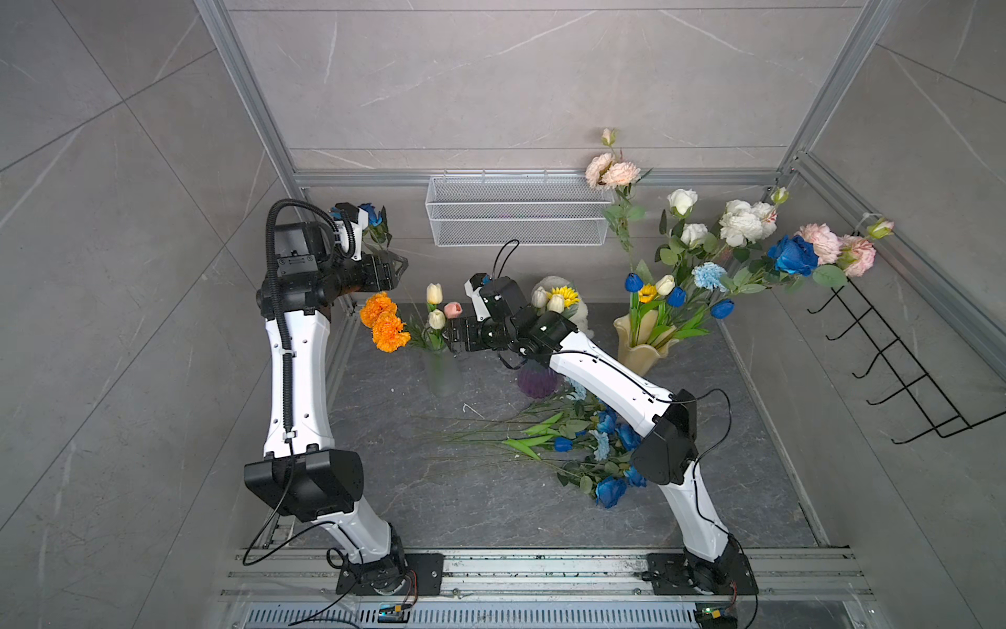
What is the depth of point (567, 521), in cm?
82.1
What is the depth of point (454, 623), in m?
0.709
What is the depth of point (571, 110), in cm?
83.2
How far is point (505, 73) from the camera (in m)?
0.771
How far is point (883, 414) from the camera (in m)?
0.707
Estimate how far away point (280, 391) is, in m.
0.452
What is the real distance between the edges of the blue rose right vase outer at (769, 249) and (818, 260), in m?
0.071
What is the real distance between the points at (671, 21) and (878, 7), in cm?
35.9
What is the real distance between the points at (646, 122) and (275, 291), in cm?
81.6
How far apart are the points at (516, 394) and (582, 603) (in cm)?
47.2
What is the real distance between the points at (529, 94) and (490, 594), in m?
1.020
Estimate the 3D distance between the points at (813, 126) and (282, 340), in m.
1.113
